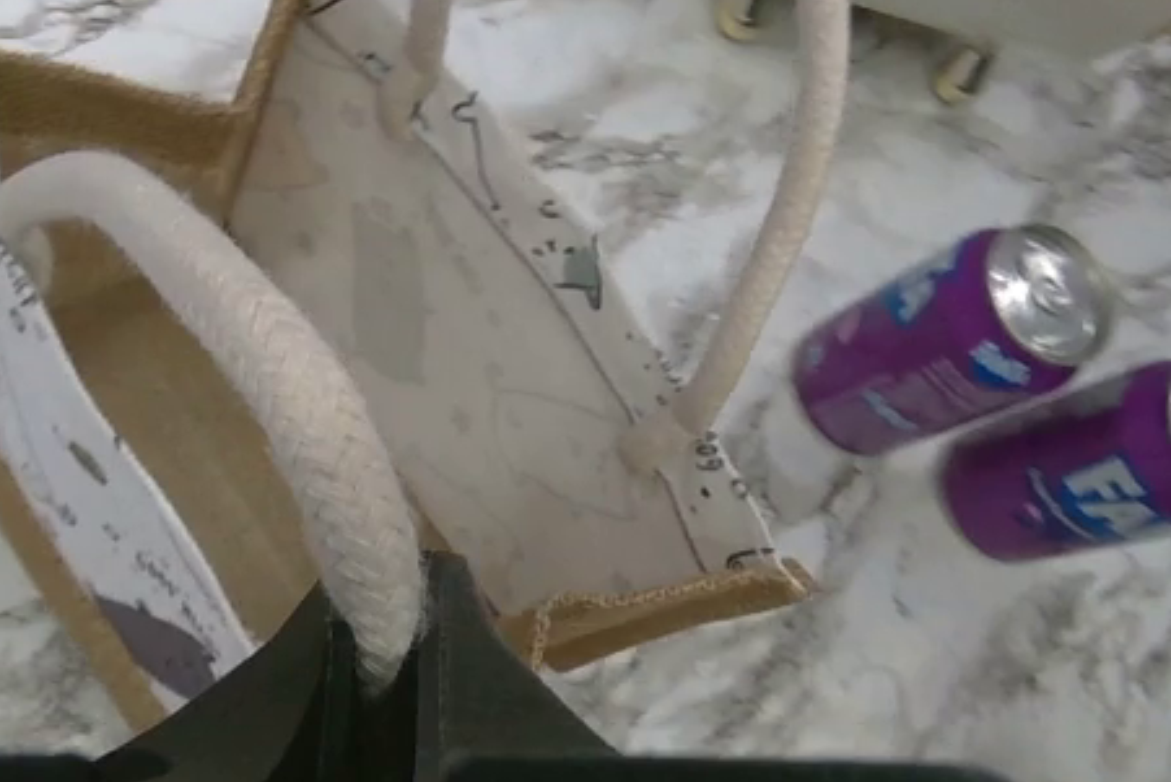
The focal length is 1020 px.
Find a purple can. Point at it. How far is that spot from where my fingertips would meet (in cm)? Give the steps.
Where the fingertips would meet: at (398, 574), depth ≈ 14.9 cm
Purple can: at (977, 331), depth ≈ 35.1 cm
Forward = object depth - fingertip depth = 35.1 - 14.9 = 20.2 cm
Right of the fingertips ≈ 19.1 cm
Down from the fingertips ≈ -5.9 cm
Straight-line distance = √(forward² + right² + down²) = √(20.2² + 19.1² + (-5.9)²) = 28.4 cm
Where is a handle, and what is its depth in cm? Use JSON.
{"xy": [297, 388], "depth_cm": 10.1}
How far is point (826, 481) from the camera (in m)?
0.445
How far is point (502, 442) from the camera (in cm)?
29.5
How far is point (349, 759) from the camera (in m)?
0.081
